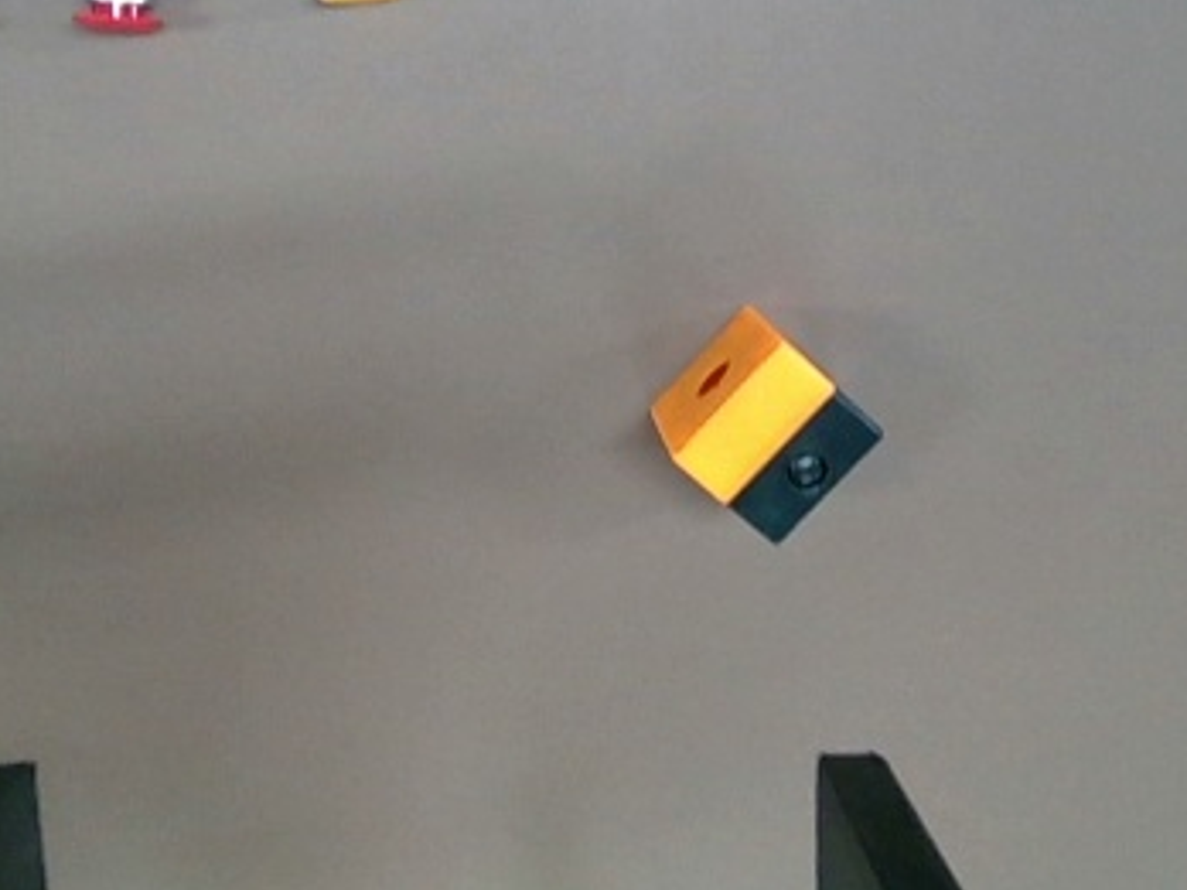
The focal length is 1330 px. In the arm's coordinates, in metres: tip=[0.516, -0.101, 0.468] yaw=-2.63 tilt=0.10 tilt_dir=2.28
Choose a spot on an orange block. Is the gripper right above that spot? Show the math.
Orange block: pixel (765, 431)
Spot straight below the gripper: (464, 219)
Error right in the picture ~ 0.131 m
Error up in the picture ~ -0.085 m
Picture right, in the arm's axes = (cos(yaw), sin(yaw)) = (cos(-2.63), sin(-2.63)) = (-0.872, -0.490)
Picture up, in the arm's axes = (-sin(yaw), cos(yaw)) = (0.490, -0.872)
Move = error right * picture right + error up * picture up = 0.131 * (-0.872, -0.490) + (-0.085) * (0.490, -0.872) = (-0.156, 0.010) m
New position = tip + move = (0.516, -0.101) + (-0.156, 0.010) = (0.360, -0.091) m
Distance to move = sqrt((-0.156)**2 + 0.010**2) = 0.156 m
Lined up (within 0.02 m)? 0.156 >= 0.02, so no
